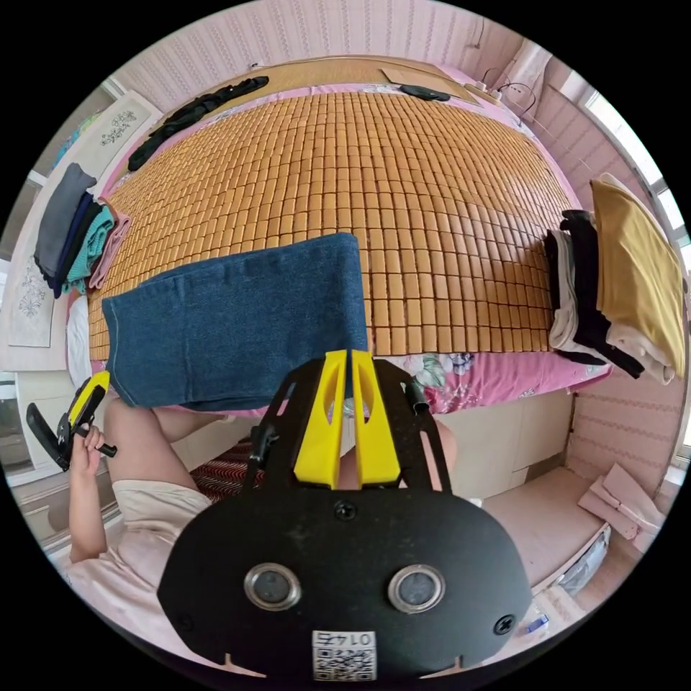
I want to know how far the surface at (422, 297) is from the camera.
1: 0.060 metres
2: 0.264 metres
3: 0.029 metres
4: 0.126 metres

2: 0.264 metres

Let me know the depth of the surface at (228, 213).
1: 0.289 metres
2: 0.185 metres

1: 0.289 metres

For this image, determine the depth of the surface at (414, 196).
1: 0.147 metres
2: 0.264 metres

2: 0.264 metres

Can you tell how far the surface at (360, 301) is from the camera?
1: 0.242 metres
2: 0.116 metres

1: 0.242 metres

